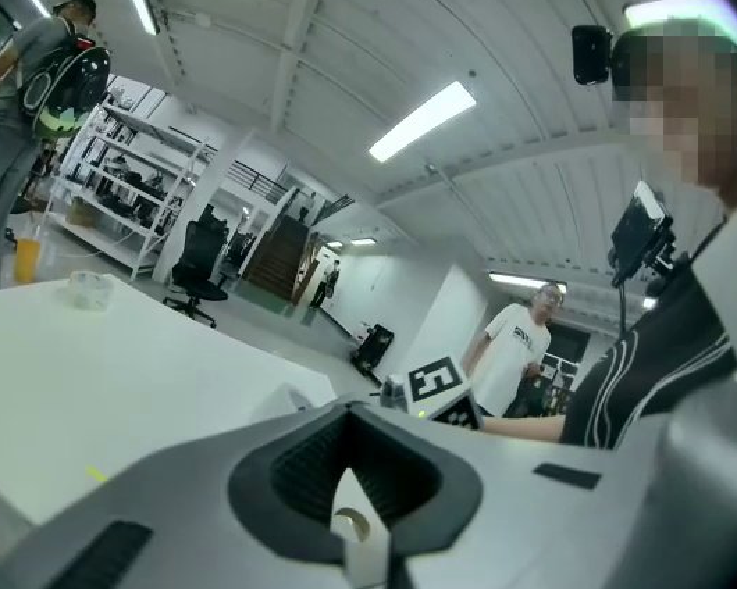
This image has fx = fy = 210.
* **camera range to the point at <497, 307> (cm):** 347.8
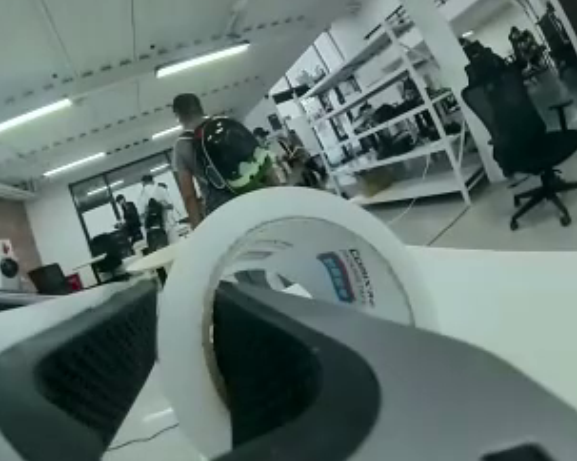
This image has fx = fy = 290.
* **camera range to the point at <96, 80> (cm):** 207.0
